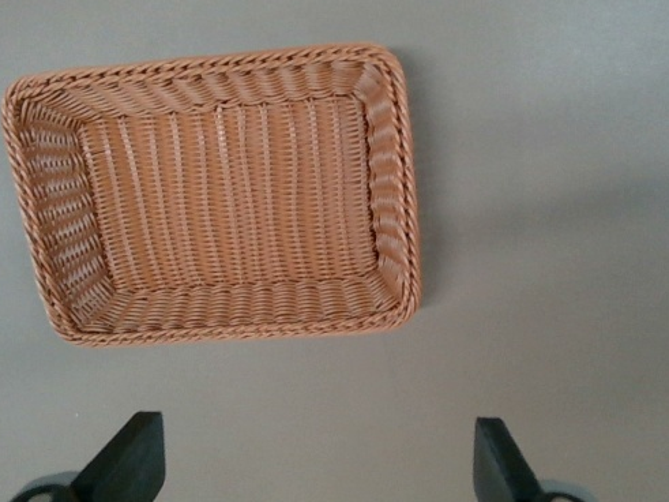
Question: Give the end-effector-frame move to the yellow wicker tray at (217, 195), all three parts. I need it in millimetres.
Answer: left: 121 mm; up: 80 mm; forward: 354 mm

